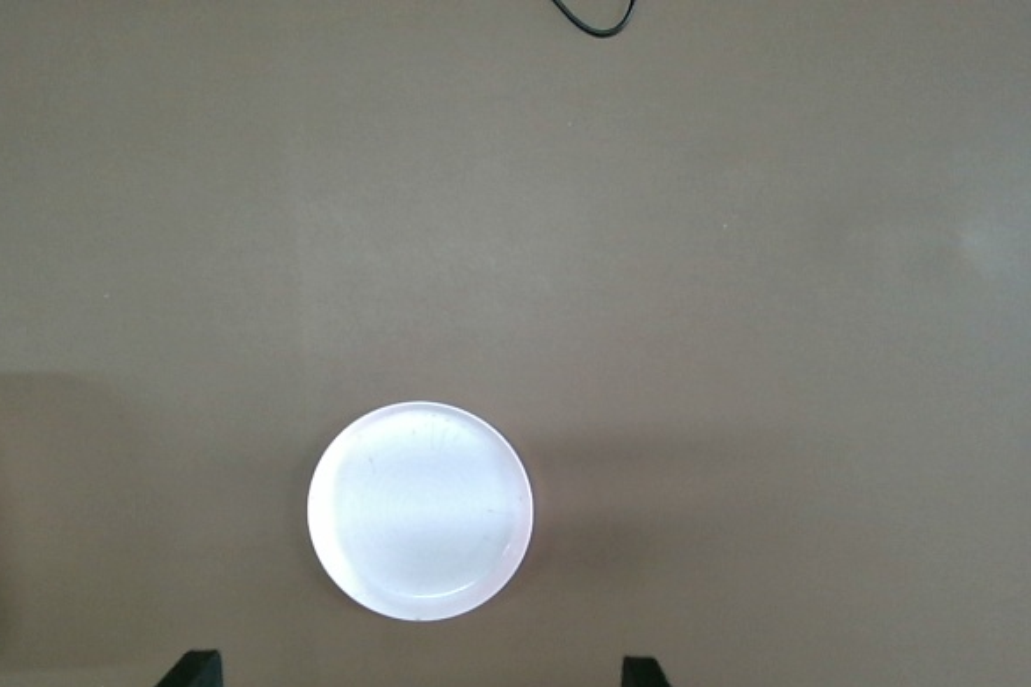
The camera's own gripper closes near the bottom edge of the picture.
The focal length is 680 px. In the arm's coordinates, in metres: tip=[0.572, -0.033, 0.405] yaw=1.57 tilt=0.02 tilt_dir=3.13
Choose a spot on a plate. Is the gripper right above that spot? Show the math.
Plate: pixel (420, 492)
Spot straight below the gripper: (455, 448)
Gap right in the image ~ -0.030 m
Gap up in the image ~ -0.037 m
Image right, in the arm's axes = (cos(yaw), sin(yaw)) = (cos(1.57), sin(1.57)) = (0.001, 1.000)
Image up, in the arm's axes = (-sin(yaw), cos(yaw)) = (-1.000, 0.001)
Move = gap right * image right + gap up * image up = -0.030 * (0.001, 1.000) + (-0.037) * (-1.000, 0.001) = (0.037, -0.030) m
New position = tip + move = (0.572, -0.033) + (0.037, -0.030) = (0.609, -0.063) m
Distance to move = sqrt(0.037**2 + (-0.030)**2) = 0.048 m
Lined up (within 0.02 m)? 0.048 >= 0.02, so no
